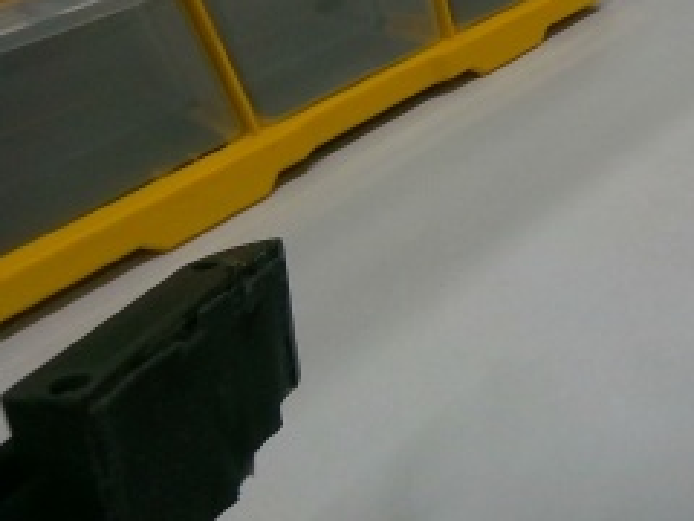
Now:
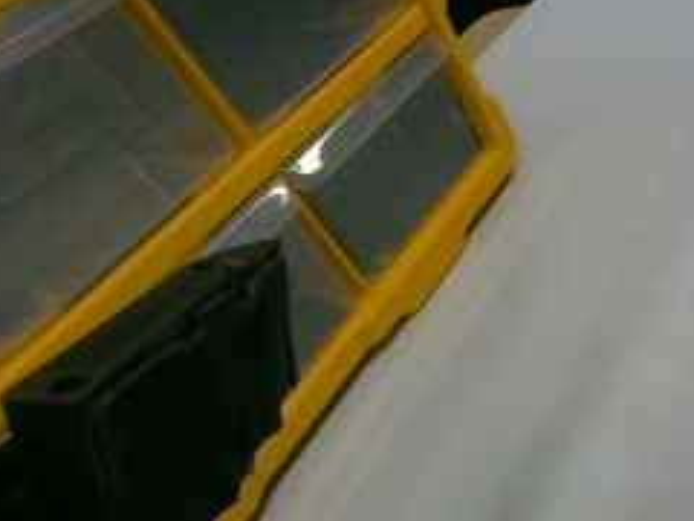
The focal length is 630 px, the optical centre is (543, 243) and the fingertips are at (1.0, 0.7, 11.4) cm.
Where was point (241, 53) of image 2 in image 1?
out of view
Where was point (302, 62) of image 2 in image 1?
out of view
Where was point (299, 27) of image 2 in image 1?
out of view
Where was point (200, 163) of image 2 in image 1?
out of view
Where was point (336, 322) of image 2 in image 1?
[416, 46]
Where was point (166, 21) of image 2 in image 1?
out of view
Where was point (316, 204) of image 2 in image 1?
out of view
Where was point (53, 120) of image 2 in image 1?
out of view
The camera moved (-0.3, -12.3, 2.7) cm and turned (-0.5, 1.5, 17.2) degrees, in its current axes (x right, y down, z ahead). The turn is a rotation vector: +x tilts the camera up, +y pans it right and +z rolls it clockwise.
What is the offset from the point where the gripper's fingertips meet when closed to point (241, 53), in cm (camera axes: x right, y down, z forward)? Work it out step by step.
Match in image 1: out of view, so can't triangulate
Depth ≈ 25.8 cm
Right of the camera ≈ -12.5 cm
Down from the camera ≈ -7.9 cm
Offset = (right, down, depth) - fingertips = (-12.5, -7.9, 25.8) - (1.0, 0.7, 11.4) = (-13.5, -8.6, 14.4) cm
Between the fingers? no
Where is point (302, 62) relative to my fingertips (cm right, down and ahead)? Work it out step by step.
Match in image 1: out of view, so can't triangulate
Depth ≈ 28.1 cm
Right of the camera = (x - centre x) × depth / focal length = (302 - 543) × 28.1 / 630 = -10.7 cm
Down from the camera = (y - centre y) × depth / focal length = (62 - 243) × 28.1 / 630 = -8.1 cm
Offset = (right, down, depth) - fingertips = (-10.7, -8.1, 28.1) - (1.0, 0.7, 11.4) = (-11.7, -8.8, 16.7) cm
Between the fingers? no
